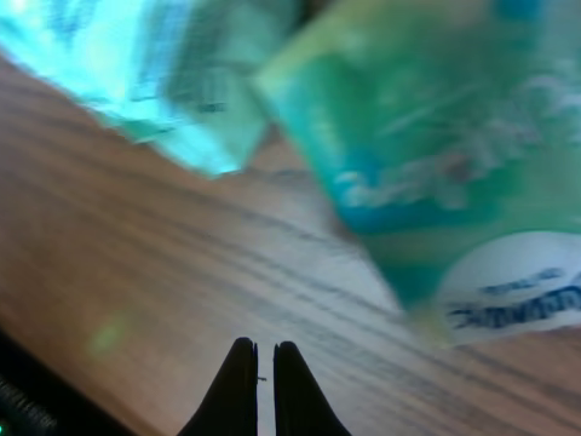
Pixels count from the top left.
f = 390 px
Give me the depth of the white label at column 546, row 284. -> Its depth is about 7.2 centimeters.
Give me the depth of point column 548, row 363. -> Its depth is about 11.0 centimeters.
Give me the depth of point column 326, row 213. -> Its depth is about 11.7 centimeters.
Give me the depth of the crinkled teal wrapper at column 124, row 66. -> Its depth is about 7.4 centimeters.
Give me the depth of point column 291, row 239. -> Its depth is about 12.5 centimeters.
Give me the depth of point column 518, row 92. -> Its depth is about 6.3 centimeters.
